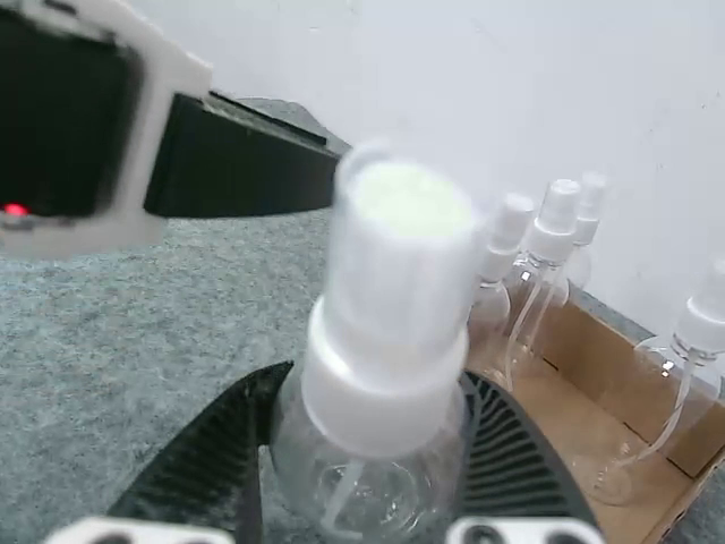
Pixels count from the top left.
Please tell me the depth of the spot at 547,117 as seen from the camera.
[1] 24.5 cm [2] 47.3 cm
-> 2
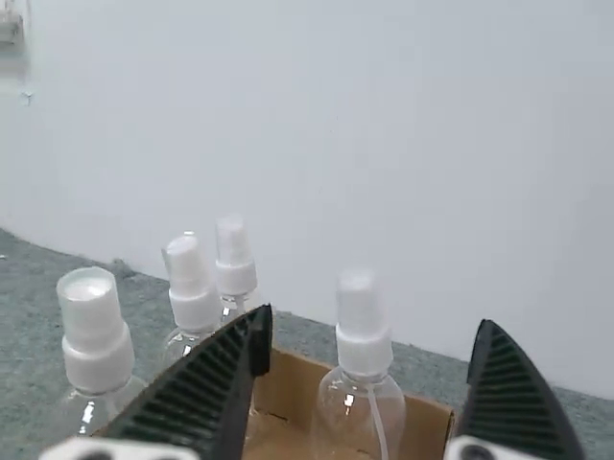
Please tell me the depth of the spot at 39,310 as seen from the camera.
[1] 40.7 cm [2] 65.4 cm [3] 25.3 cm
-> 1
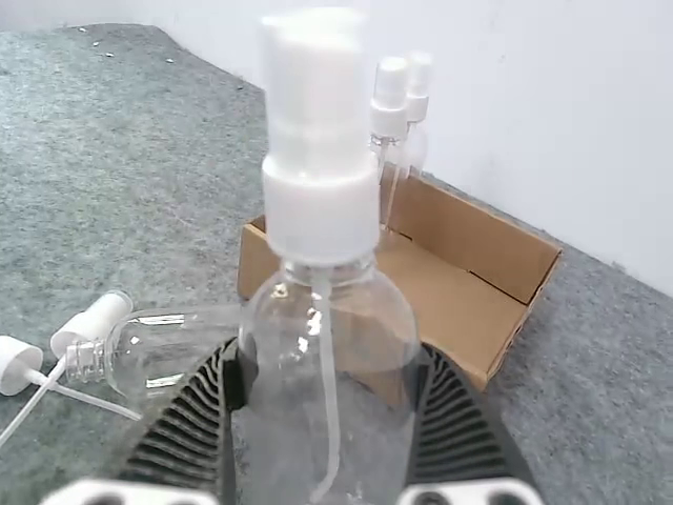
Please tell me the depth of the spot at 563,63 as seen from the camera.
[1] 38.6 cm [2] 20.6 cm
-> 1
